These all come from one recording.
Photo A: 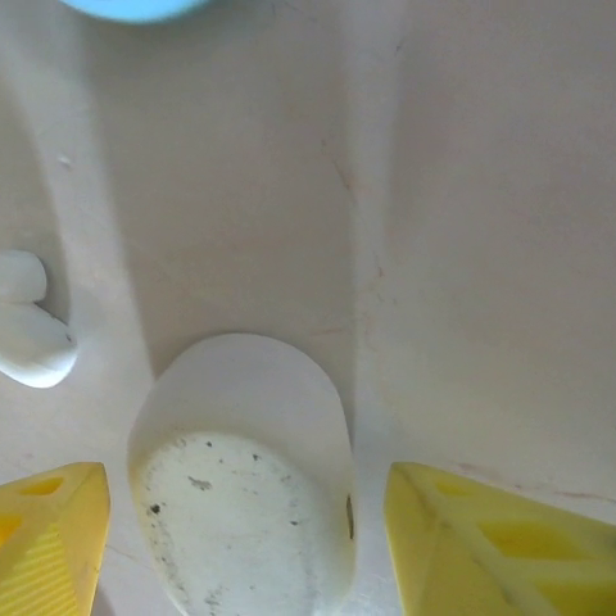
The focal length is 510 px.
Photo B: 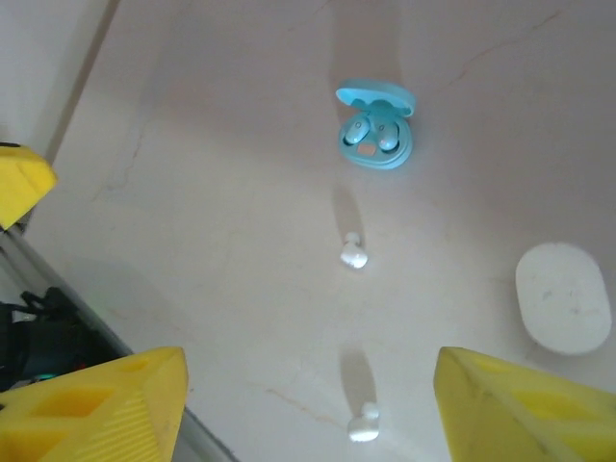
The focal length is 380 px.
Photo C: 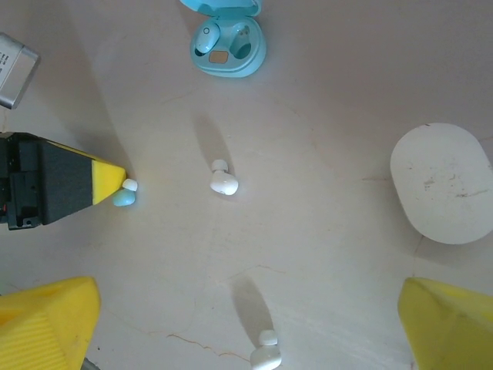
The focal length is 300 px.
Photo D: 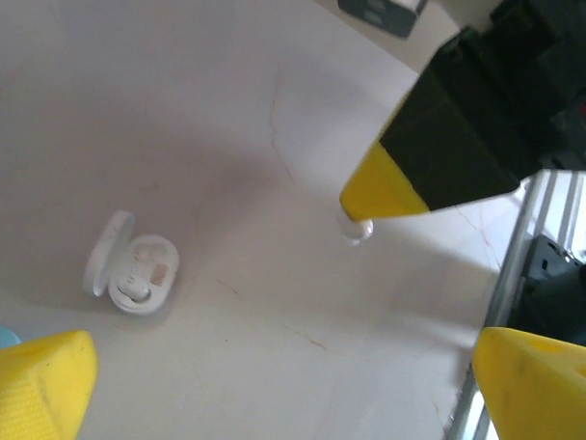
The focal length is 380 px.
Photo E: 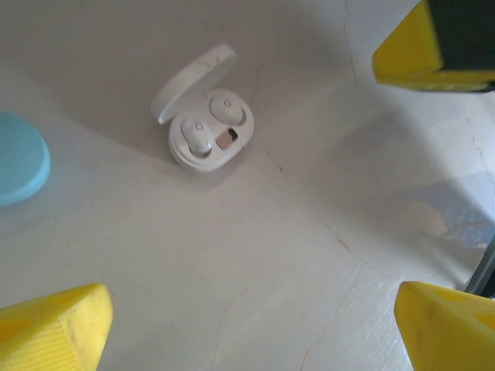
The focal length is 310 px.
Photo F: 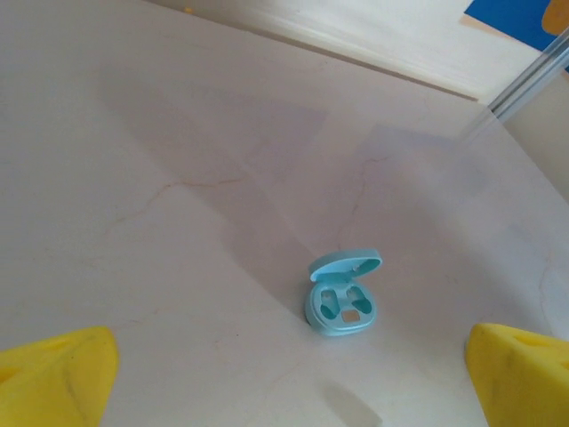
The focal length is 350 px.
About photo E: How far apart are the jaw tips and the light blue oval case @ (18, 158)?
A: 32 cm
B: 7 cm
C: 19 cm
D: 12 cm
D
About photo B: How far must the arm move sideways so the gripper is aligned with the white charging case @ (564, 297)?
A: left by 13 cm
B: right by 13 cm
B
